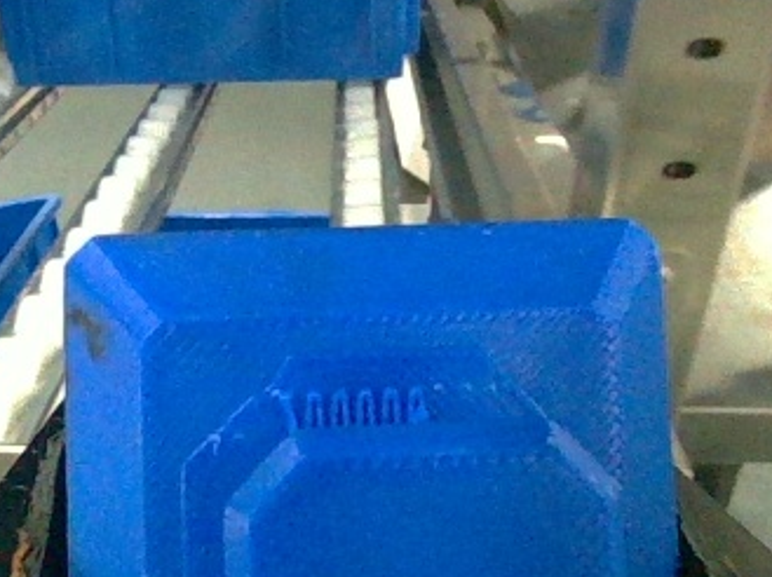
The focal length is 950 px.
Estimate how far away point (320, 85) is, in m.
0.72
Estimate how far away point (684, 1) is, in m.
0.33
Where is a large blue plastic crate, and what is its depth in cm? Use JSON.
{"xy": [369, 472], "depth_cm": 6.3}
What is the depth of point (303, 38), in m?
0.74
